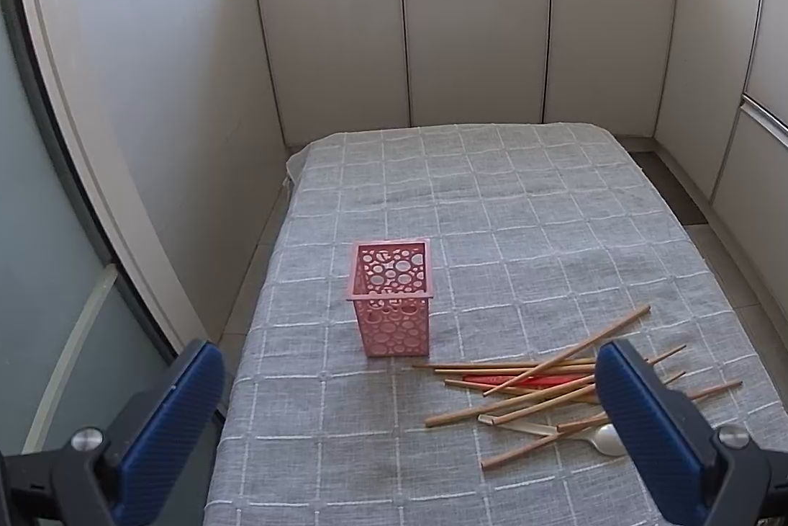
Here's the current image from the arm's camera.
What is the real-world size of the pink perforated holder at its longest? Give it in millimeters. 108 millimetres
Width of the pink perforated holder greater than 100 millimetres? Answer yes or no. no
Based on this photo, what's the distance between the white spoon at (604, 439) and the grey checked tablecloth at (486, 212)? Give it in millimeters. 354 millimetres
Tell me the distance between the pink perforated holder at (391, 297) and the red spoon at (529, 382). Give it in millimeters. 152 millimetres
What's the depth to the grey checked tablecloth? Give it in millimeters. 610 millimetres
